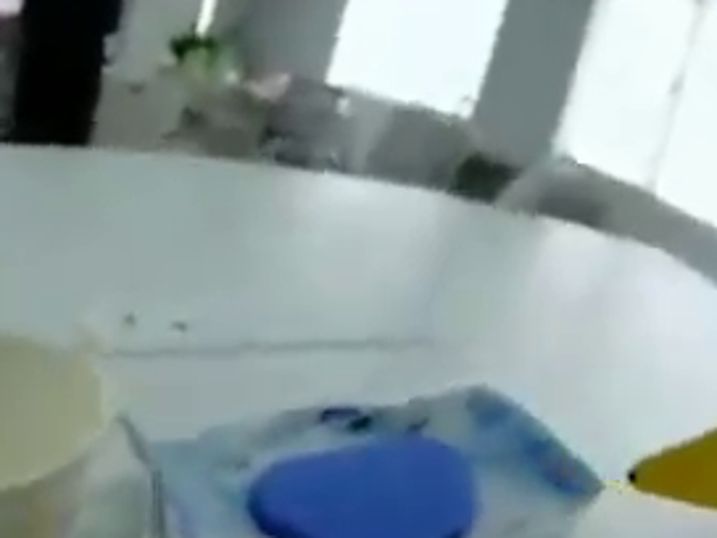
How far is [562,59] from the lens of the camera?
272.1 centimetres

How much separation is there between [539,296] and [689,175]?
202.2 centimetres

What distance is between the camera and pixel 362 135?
2.516 m

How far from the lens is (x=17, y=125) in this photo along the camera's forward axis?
210.7cm

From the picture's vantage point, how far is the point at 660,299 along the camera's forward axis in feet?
3.100

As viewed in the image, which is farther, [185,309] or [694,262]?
[694,262]

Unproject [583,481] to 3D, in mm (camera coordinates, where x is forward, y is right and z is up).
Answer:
(249, 115, -101)

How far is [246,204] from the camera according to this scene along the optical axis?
68.0cm

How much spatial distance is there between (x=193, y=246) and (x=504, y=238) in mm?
606

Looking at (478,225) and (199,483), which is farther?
(478,225)

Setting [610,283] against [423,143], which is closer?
[610,283]

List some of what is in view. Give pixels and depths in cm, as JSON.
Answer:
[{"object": "wipes pack", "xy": [359, 518], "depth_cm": 21.0}, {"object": "white pillar", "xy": [544, 6], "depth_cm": 280.0}, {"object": "counter", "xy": [307, 270], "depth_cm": 51.2}]

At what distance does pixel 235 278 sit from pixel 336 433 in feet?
0.689

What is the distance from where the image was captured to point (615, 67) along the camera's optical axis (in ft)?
8.121

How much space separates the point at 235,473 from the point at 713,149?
8.335 ft

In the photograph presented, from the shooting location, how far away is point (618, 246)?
1.414m

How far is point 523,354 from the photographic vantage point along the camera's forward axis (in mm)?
468

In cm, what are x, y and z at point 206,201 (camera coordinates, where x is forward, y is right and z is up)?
(65.0, -17.8, 8.3)
